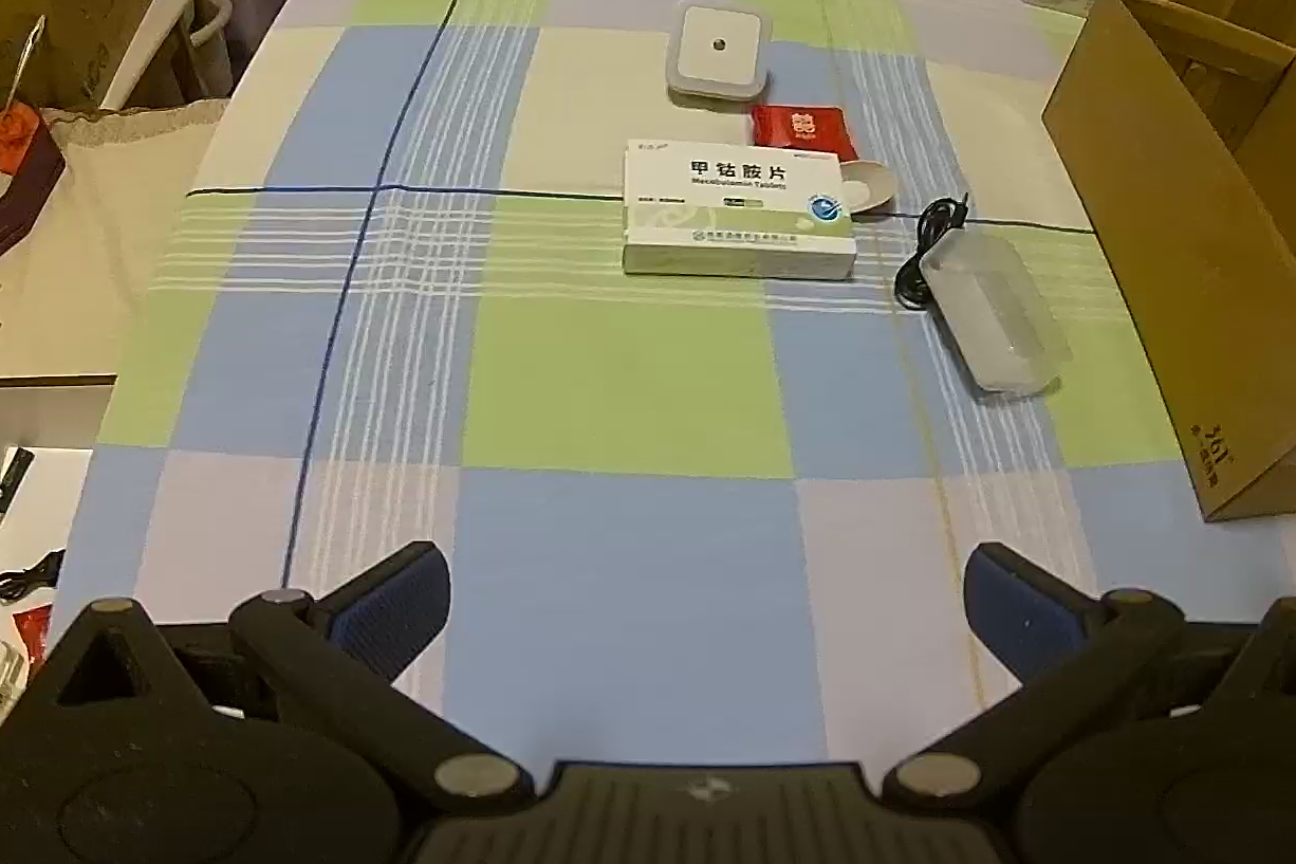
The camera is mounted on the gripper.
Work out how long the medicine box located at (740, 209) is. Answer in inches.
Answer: 4.8 in
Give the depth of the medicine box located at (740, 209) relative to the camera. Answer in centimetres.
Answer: 40.5 cm
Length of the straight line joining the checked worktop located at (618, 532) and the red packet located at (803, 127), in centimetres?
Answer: 27.2 cm
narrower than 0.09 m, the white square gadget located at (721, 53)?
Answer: Yes
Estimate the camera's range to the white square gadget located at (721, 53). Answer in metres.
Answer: 0.473 m
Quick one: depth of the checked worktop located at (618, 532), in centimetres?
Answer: 32.4 cm
